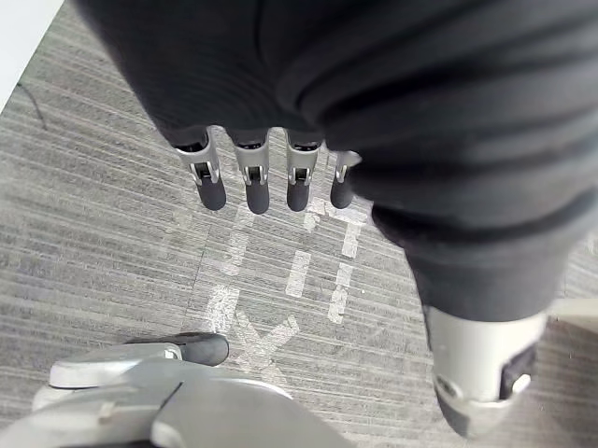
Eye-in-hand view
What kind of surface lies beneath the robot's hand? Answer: A grey, streaked flat surface
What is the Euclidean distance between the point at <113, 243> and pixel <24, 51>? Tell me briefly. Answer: From the point at <113, 243> to pixel <24, 51> it is 38.5 centimeters.
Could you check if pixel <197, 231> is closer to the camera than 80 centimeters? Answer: Yes.
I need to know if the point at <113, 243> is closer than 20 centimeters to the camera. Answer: No.
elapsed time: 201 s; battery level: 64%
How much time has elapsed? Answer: 201 s
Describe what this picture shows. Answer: Black and grey robotic fingers hang over a grey streaked surface with pale tape-like marks, and a light-coloured mechanical part is at the bottom left.
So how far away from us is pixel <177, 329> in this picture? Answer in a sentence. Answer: In this image, the depth of pixel <177, 329> is roughly 52.6 centimeters.
